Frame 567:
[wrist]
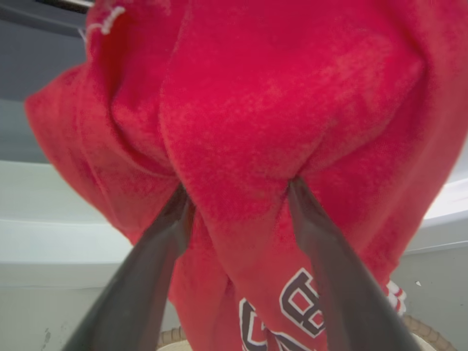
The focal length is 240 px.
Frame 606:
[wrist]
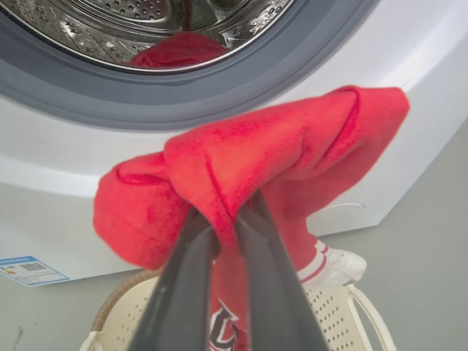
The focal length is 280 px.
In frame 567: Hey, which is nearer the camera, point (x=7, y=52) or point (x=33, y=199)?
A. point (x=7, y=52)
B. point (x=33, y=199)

A.

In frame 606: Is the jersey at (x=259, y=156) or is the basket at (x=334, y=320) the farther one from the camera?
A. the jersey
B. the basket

B.

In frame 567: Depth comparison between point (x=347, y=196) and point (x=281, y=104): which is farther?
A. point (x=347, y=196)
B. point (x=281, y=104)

A.

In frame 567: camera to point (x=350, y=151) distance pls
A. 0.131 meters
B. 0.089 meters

B.

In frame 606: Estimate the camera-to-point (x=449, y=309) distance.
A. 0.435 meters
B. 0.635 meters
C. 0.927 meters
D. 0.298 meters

A.

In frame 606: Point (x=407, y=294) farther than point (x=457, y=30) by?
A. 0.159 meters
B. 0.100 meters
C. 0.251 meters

C.

